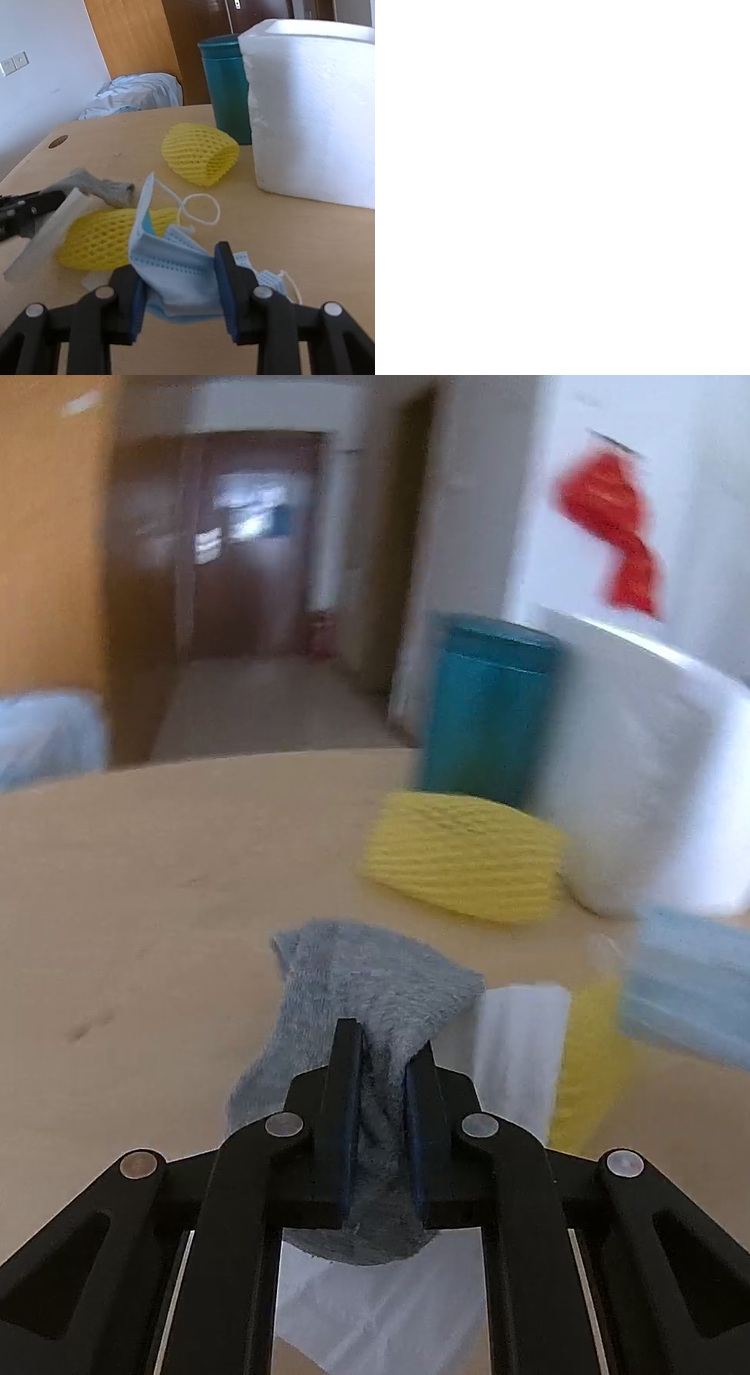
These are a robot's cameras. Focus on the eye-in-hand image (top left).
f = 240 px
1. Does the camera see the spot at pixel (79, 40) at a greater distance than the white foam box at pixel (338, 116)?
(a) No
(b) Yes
b
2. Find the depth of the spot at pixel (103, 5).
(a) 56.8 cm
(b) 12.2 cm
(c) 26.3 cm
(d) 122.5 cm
d
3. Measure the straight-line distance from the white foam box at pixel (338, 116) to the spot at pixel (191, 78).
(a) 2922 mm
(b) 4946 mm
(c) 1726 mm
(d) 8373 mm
c
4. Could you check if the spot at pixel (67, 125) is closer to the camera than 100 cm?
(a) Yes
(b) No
a
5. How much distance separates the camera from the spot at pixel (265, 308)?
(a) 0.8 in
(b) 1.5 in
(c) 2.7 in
c
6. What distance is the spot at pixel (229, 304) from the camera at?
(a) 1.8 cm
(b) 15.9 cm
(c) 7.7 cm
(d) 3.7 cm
c
